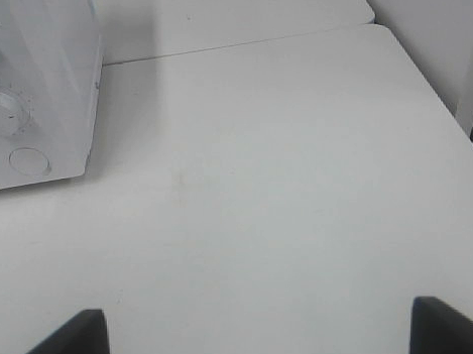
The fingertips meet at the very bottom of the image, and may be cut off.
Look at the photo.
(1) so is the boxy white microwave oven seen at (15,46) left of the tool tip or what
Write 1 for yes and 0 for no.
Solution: 1
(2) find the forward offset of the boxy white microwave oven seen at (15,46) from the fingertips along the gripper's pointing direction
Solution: Approximately 33.9 centimeters.
